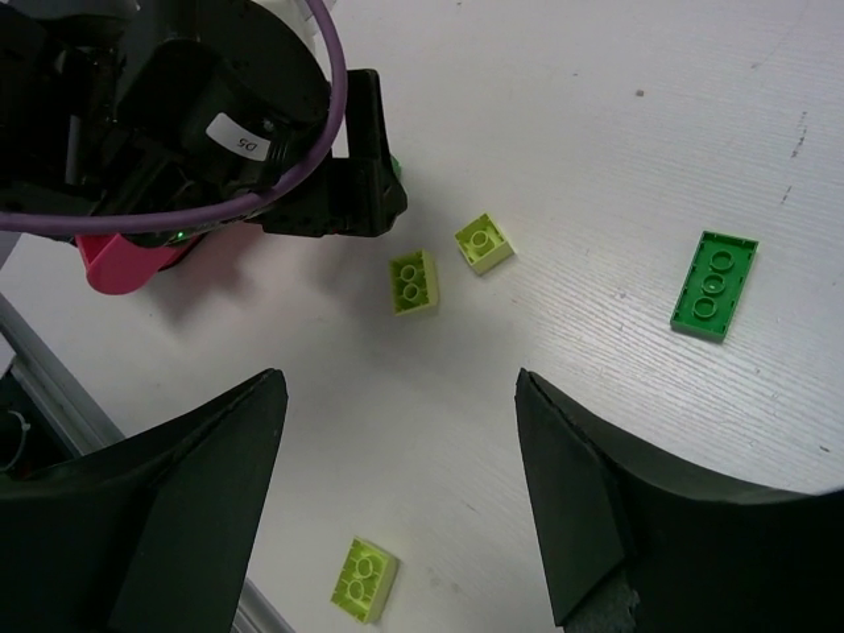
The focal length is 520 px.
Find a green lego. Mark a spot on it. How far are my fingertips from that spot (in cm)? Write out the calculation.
Where the fingertips would meet: at (400, 381), depth ≈ 14.9 cm
Green lego: at (716, 277), depth ≈ 32.0 cm
Ahead = object depth − fingertip depth = 32.0 − 14.9 = 17.1 cm
Right of the fingertips ≈ 19.0 cm
Down from the fingertips ≈ -4.6 cm
Total distance = √(ahead² + right² + down²) = √(17.1² + 19.0² + (-4.6)²) = 26.0 cm
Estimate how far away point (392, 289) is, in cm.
40.4
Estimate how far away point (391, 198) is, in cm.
37.2
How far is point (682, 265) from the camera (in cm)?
33.7
